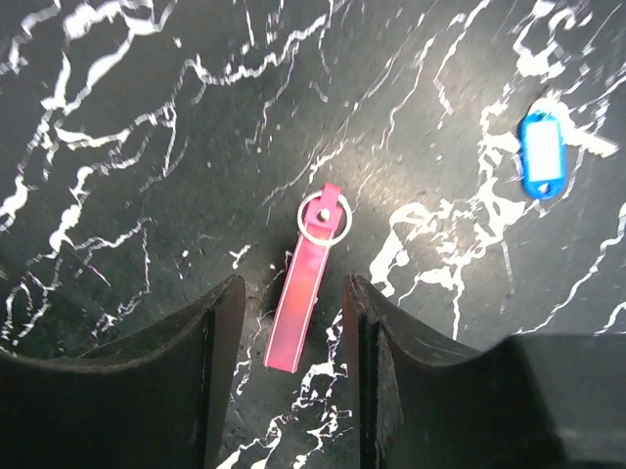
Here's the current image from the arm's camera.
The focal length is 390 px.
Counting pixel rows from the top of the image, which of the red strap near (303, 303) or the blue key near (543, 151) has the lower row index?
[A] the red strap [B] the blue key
[B]
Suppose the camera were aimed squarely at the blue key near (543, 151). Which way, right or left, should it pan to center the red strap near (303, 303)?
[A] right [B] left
[B]
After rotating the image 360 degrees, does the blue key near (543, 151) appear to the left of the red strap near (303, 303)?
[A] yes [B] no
[B]
